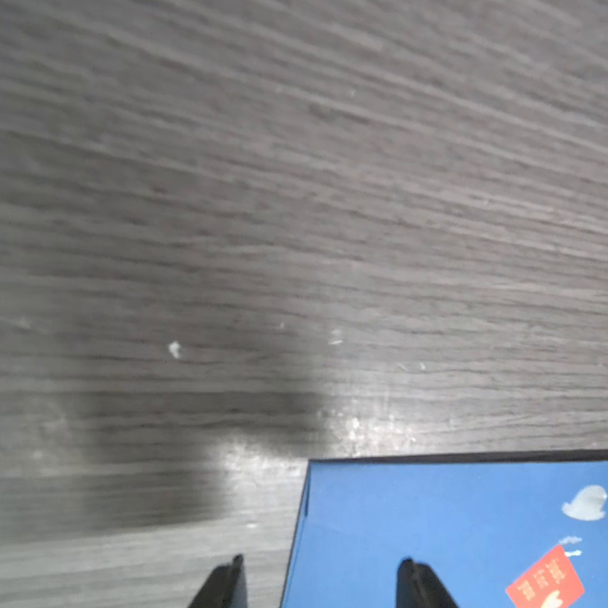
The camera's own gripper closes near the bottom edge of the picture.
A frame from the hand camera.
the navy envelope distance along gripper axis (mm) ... 38
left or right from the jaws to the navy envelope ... right
